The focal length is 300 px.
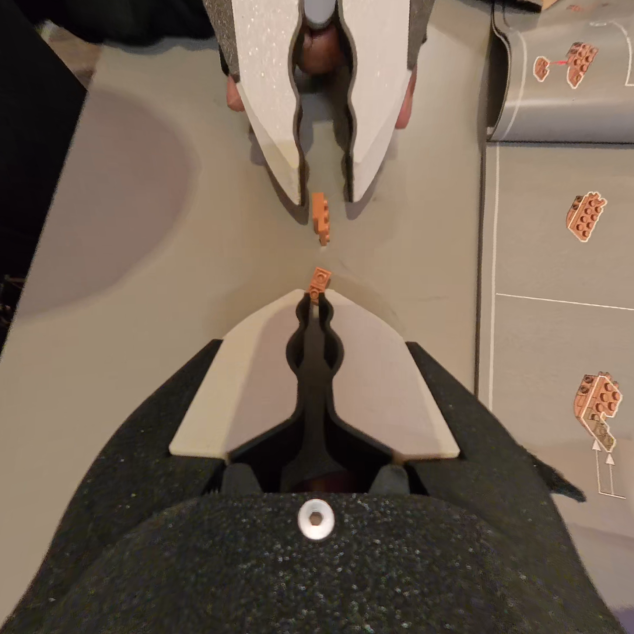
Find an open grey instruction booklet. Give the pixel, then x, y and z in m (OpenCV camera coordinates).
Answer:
[574, 305], at (0.121, -0.006, 0.141)

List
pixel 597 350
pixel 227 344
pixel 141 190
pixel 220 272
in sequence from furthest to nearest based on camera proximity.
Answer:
pixel 141 190
pixel 220 272
pixel 597 350
pixel 227 344

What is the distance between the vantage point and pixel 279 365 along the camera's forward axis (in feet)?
0.28

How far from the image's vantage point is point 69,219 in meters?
0.20

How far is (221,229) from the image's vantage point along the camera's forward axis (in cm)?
18.3

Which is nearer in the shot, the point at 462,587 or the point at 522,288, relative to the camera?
the point at 462,587

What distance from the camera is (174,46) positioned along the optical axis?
0.24m

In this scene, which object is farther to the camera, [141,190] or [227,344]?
[141,190]

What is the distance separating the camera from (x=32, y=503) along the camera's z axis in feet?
0.49

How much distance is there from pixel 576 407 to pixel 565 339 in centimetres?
3.0

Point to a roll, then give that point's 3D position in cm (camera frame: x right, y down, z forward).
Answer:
[517, 76], at (9.7, -11.8, 14.5)

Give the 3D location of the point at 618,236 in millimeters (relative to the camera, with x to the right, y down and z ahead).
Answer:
(148, -40, 147)

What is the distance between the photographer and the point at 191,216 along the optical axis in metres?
0.19

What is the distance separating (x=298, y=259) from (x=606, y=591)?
190mm

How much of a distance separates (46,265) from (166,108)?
14.1 centimetres

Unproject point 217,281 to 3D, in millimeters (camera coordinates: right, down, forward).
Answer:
(-59, -21, 174)

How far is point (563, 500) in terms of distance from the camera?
122mm

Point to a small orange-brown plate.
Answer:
(318, 282)

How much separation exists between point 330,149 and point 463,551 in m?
0.20

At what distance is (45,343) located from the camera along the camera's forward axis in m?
0.18
